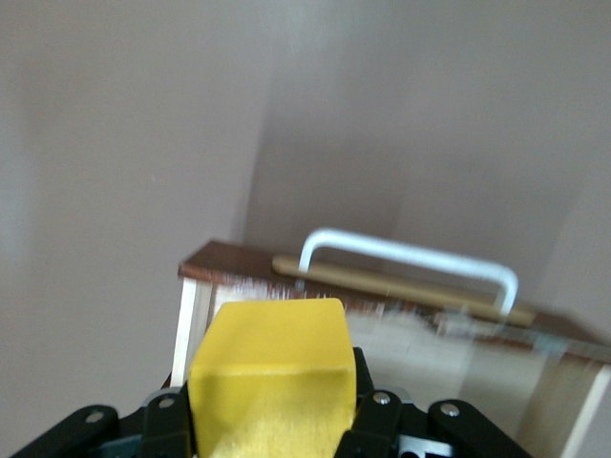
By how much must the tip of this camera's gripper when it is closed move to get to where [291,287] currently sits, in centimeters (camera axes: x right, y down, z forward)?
(0.0, -2.1, 8.8)

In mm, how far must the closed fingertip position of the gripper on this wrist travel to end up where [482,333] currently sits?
156

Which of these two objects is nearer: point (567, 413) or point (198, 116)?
point (567, 413)

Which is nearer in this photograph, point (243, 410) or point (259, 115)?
point (243, 410)

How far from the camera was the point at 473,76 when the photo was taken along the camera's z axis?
0.375 metres

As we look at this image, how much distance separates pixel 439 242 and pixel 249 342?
34.9 cm

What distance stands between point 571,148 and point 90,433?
471mm

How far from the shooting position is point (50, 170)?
41.7cm

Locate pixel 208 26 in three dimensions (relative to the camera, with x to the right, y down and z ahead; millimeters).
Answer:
(-101, -207, 372)

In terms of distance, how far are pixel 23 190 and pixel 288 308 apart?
433mm

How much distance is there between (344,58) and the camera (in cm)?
37.5

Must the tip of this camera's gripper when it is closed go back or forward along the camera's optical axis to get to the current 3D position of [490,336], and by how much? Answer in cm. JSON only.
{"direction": "forward", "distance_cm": 8.7}

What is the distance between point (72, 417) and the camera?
105 mm

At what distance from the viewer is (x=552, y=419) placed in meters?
0.318

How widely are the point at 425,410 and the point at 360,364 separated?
0.844 feet

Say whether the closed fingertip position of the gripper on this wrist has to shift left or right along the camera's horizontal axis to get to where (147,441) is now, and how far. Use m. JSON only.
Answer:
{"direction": "left", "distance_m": 0.028}

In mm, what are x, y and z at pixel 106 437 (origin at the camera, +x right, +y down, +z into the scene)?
(-56, 58, 102)

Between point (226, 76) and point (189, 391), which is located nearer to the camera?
point (189, 391)

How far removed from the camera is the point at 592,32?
0.360 meters

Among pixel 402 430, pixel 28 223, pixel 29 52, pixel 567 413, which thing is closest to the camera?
pixel 402 430

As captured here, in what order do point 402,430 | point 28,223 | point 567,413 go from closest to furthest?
point 402,430 → point 567,413 → point 28,223

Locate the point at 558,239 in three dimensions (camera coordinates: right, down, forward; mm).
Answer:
(287, 10, 419)

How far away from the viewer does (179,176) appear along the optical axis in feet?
1.361

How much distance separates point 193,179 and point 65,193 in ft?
0.501

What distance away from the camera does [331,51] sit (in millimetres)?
374

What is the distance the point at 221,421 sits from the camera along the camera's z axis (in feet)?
0.360

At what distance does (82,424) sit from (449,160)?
390 mm
